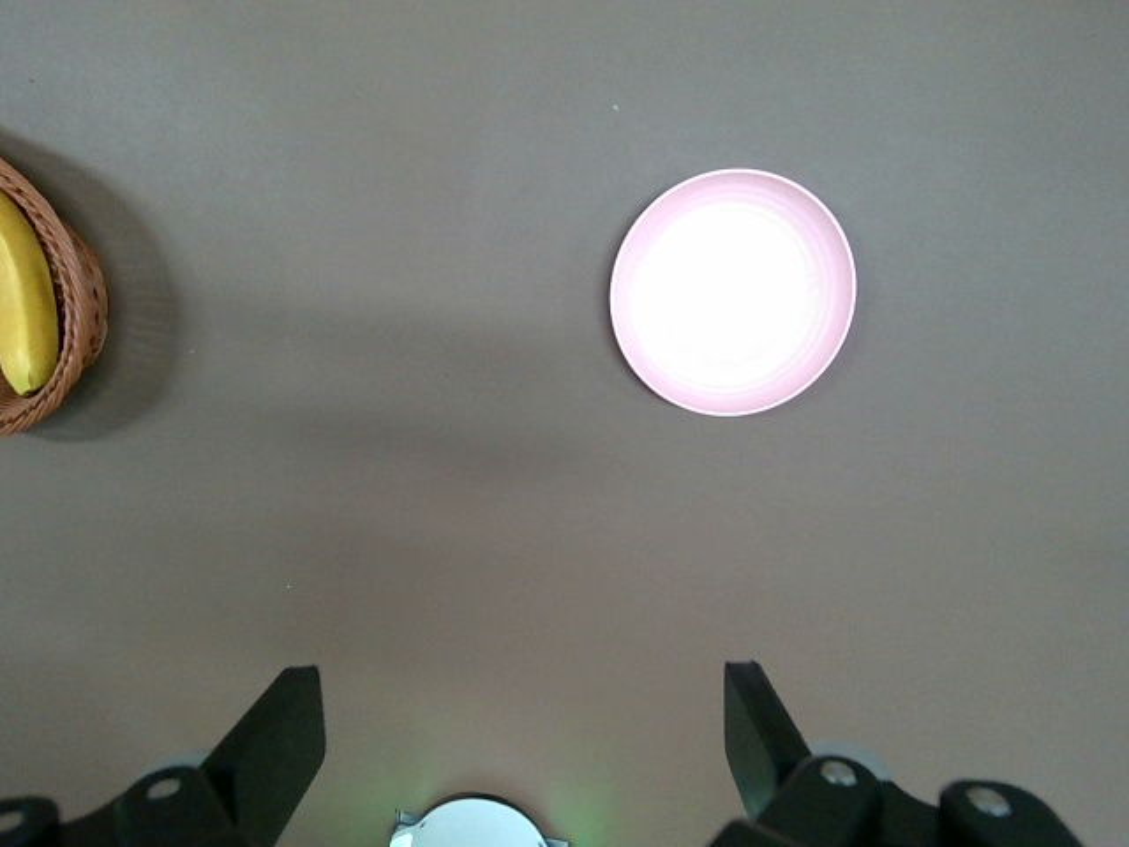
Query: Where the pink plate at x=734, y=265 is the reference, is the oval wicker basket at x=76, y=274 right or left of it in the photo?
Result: Left
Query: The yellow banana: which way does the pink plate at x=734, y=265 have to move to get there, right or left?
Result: Left
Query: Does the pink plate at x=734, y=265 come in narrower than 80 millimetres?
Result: Nope
